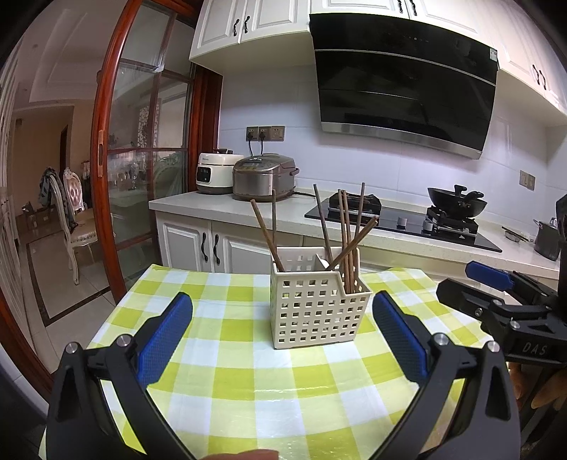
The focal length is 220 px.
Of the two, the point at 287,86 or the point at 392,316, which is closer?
the point at 392,316

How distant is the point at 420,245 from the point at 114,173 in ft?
4.35

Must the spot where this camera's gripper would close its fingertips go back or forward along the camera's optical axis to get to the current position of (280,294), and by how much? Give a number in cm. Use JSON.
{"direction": "forward", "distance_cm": 14.4}

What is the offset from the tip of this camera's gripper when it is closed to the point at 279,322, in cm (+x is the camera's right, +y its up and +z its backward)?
(-0.4, -9.3, -16.2)

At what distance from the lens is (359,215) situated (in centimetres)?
34.4

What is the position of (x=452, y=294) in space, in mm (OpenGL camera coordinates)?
(115, -41, -111)

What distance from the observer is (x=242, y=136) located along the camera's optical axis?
51.13 inches

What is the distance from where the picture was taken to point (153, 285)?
44.5 cm

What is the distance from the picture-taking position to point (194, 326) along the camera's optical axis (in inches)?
13.61

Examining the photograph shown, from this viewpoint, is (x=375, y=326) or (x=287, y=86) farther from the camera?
(x=287, y=86)

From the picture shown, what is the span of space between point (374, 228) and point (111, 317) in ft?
2.45

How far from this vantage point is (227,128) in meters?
1.32

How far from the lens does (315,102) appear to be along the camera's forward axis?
42.57 inches

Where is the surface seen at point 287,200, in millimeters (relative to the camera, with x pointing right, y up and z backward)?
(23, 158, -1042)

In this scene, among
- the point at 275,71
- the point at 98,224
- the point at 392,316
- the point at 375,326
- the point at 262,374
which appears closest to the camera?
the point at 392,316

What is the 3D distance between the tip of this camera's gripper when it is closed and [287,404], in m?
0.20

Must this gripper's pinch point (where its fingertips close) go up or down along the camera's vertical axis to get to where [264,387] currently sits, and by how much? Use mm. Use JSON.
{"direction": "down", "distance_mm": 176}

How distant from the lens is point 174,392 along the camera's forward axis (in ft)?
0.69

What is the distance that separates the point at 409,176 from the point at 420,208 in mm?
185

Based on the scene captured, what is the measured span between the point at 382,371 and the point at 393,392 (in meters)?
0.04

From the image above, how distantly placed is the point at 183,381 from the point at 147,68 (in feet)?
4.60

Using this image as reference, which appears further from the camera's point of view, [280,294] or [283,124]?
[283,124]

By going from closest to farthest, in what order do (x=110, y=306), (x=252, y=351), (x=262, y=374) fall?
(x=262, y=374) < (x=252, y=351) < (x=110, y=306)

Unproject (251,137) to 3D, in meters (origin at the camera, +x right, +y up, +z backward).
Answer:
(-0.197, 0.606, -1.280)

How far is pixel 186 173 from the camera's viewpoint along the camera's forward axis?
1.35m

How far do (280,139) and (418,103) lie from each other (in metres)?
0.80

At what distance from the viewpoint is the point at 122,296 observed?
0.93 m
